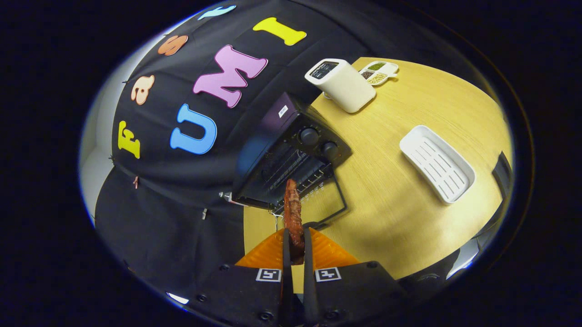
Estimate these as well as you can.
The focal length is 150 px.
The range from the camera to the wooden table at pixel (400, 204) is 22.5 cm.
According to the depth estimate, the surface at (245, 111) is 71.8 cm from the camera.
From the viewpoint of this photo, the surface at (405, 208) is 21.3 cm away.
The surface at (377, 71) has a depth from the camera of 35.6 cm.
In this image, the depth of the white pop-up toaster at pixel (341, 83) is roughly 29.6 cm.
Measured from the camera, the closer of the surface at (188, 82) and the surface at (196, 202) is the surface at (188, 82).
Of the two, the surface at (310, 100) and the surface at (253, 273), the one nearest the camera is the surface at (253, 273).
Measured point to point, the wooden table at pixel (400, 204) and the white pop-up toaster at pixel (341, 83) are 33.9 cm apart.
